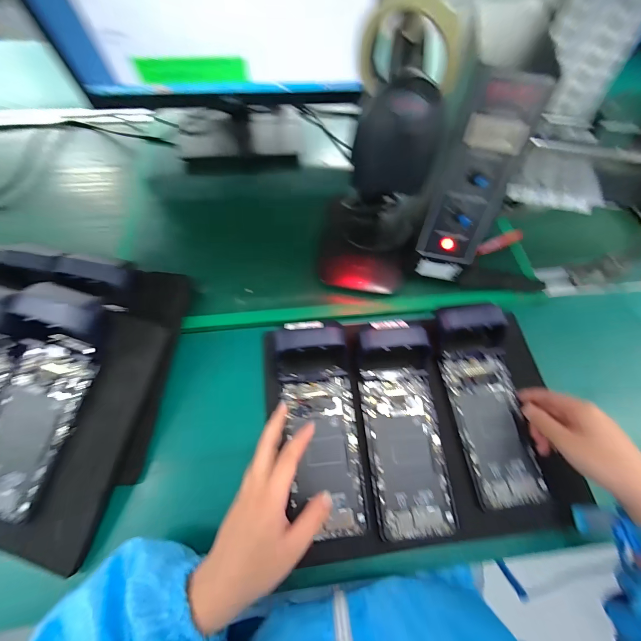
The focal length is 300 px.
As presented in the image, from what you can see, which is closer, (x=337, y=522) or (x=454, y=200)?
(x=337, y=522)

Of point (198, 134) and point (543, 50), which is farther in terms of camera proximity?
point (198, 134)

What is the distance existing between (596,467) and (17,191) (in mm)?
871

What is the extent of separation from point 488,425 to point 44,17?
713mm

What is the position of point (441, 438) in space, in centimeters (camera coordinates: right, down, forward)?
(13.6, 13.3, 33.3)

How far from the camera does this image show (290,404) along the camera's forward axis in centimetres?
33.8

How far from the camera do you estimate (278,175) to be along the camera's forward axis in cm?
55.7

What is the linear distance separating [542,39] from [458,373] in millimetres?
358

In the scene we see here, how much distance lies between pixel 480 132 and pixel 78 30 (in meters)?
0.501

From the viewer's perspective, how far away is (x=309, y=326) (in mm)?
344

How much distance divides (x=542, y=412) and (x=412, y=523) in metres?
0.178

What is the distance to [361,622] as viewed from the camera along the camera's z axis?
20.4cm

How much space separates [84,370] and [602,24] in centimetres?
62.1

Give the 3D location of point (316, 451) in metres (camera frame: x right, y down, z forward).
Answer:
(-0.005, 0.141, 0.319)

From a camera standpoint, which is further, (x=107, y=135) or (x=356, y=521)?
(x=107, y=135)

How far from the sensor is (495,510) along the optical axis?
0.306 meters

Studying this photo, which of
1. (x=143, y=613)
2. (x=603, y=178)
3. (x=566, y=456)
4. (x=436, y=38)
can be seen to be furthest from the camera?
(x=603, y=178)

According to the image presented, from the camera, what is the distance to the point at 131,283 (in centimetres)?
35.5

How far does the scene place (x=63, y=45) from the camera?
1.270 feet

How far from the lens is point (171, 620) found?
8.38 inches

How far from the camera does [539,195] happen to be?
31.4cm

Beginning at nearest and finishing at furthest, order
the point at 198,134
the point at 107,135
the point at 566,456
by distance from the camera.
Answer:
the point at 566,456, the point at 198,134, the point at 107,135

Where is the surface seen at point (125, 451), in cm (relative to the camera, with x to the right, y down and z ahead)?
(-20.4, 13.6, 31.0)
